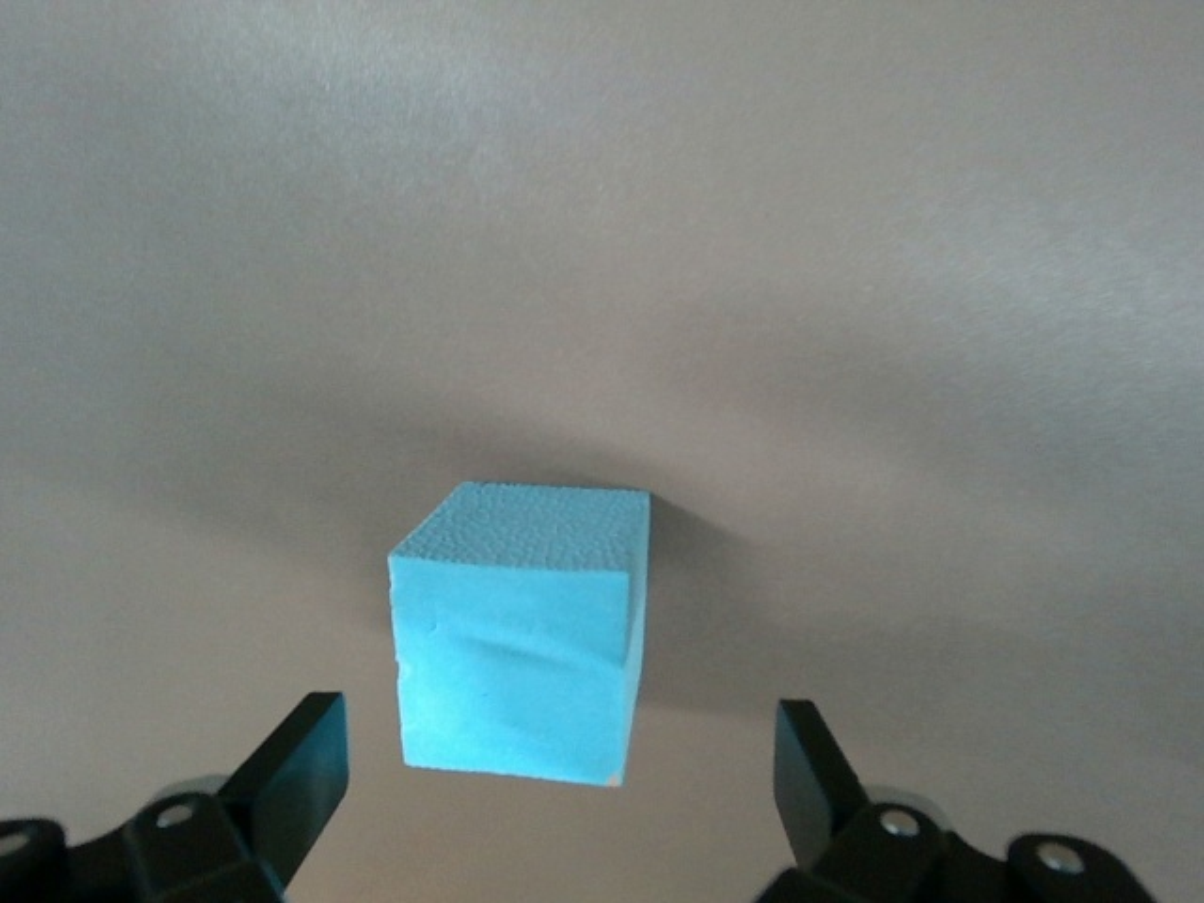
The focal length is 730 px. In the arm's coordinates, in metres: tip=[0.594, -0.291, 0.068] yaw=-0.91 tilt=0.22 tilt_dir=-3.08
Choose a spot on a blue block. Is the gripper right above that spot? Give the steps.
Blue block: at (523, 629)
Where the gripper would land: (573, 696)
Gap right in the picture ≈ -0.011 m
Gap up in the picture ≈ 0.018 m
Picture right, in the arm's axes = (cos(yaw), sin(yaw)) = (cos(-0.91), sin(-0.91)) = (0.614, -0.790)
Picture up, in the arm's axes = (-sin(yaw), cos(yaw)) = (0.790, 0.614)
Move = gap right × picture right + gap up × picture up = -0.011 × (0.614, -0.790) + 0.018 × (0.790, 0.614) = (0.007, 0.020) m
Goal = tip + move = (0.594, -0.291) + (0.007, 0.020) = (0.601, -0.271) m
Distance to move = √(0.007² + 0.020²) = 0.021 m
Lined up (within 0.02 m)? 0.021 ≥ 0.02, so no
